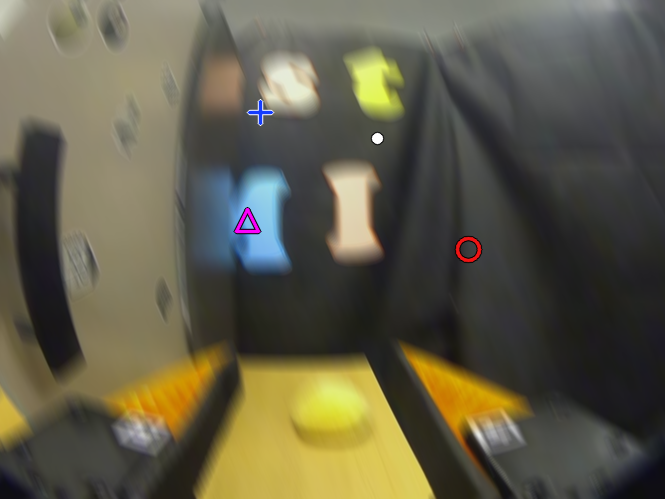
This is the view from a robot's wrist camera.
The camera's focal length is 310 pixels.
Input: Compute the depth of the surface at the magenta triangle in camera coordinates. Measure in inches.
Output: Roughly 32.7 inches.
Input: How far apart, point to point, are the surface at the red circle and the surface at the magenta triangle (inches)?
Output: Roughly 26.0 inches.
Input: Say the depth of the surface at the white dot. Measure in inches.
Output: Roughly 35.8 inches.
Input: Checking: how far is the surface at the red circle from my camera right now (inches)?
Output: Roughly 33.6 inches.
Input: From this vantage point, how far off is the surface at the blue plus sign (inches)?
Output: Roughly 32.9 inches.
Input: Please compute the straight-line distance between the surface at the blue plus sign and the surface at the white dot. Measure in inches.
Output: Roughly 15.2 inches.
